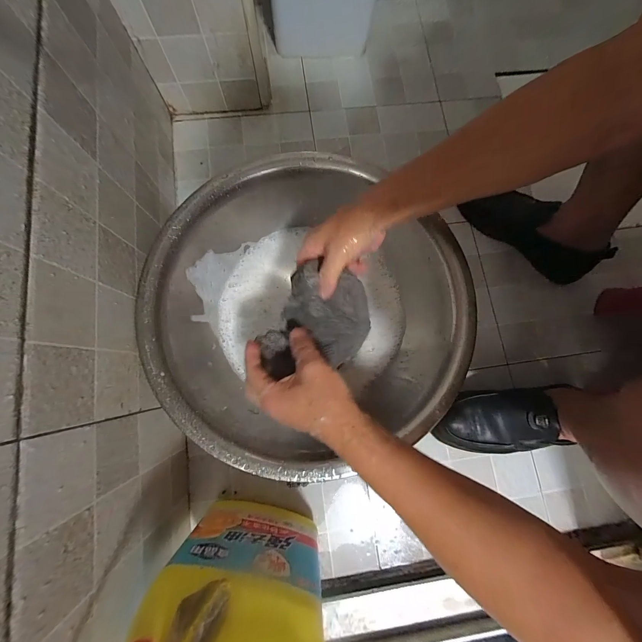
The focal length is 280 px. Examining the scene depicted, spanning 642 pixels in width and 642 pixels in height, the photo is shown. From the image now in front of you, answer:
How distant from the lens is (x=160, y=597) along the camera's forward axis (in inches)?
10.32

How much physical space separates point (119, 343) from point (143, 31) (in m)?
0.504

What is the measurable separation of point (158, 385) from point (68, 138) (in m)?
0.289

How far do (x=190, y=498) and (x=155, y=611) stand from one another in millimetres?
216

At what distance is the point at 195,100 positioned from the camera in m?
0.572

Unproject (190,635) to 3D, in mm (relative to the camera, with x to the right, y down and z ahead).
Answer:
(-103, 248, 222)

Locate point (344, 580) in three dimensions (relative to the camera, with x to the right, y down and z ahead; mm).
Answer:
(37, 414, 450)

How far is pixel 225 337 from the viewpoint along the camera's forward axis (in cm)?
51.1

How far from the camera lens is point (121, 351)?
13.47 inches

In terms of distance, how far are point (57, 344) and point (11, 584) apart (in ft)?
0.573

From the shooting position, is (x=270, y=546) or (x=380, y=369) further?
(x=380, y=369)

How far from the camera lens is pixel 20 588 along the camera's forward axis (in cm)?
20.3

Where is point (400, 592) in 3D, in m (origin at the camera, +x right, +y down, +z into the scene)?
(0.121, 0.416, 0.432)

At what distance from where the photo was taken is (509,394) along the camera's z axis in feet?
1.531

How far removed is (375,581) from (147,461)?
0.395 metres

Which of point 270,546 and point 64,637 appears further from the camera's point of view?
point 270,546

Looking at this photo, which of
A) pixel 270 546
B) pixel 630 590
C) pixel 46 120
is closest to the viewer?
pixel 630 590

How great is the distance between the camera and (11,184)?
0.232 m

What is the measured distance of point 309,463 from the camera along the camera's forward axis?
1.173 feet

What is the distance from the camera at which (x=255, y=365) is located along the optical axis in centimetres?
32.2

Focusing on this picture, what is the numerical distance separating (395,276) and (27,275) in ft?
1.598

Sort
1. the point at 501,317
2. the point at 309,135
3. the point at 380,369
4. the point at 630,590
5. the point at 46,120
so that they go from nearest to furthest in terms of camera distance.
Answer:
the point at 630,590
the point at 46,120
the point at 380,369
the point at 501,317
the point at 309,135
